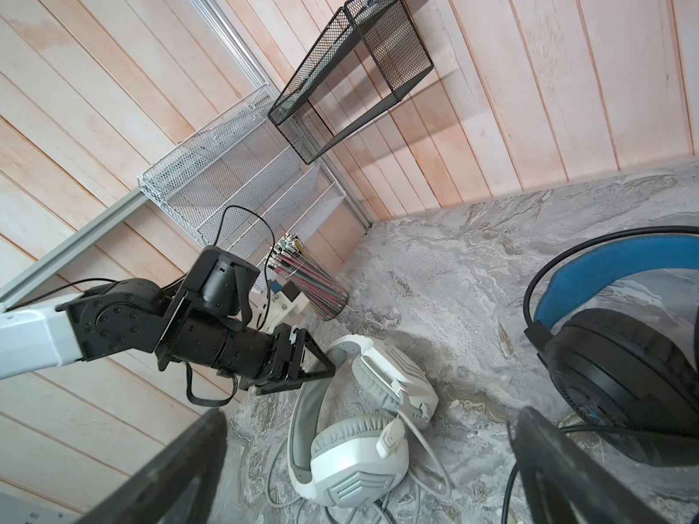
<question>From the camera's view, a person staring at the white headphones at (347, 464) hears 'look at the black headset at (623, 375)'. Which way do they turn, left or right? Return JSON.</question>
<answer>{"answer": "right"}</answer>
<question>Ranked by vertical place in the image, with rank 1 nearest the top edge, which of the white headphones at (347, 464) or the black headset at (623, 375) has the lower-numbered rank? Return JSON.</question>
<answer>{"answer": "the black headset"}</answer>
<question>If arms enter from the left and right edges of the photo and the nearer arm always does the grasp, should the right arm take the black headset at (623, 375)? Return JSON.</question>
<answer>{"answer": "yes"}</answer>
